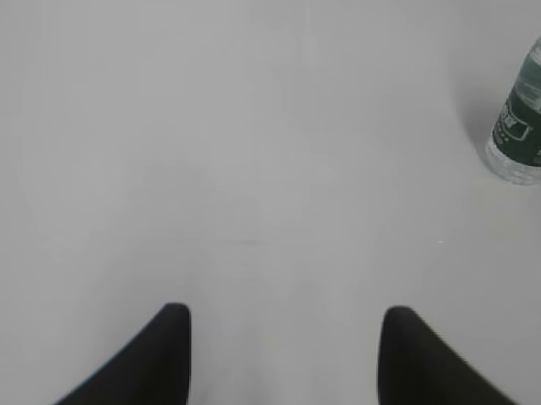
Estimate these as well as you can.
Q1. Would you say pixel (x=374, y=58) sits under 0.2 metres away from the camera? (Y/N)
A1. N.

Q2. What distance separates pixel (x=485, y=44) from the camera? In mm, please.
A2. 574 millimetres, roughly.

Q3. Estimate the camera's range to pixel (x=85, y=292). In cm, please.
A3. The camera is 39.1 centimetres from pixel (x=85, y=292).

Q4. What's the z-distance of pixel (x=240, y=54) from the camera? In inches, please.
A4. Maybe 22.3 inches.

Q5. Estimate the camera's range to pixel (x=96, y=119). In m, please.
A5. About 0.503 metres.

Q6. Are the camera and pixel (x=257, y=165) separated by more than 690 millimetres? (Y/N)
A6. N.

